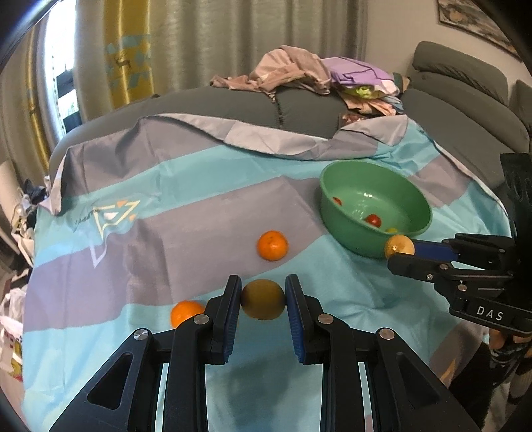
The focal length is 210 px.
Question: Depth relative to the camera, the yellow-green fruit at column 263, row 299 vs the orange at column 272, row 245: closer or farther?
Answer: closer

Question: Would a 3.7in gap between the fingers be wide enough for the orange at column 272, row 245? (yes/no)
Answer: Yes.

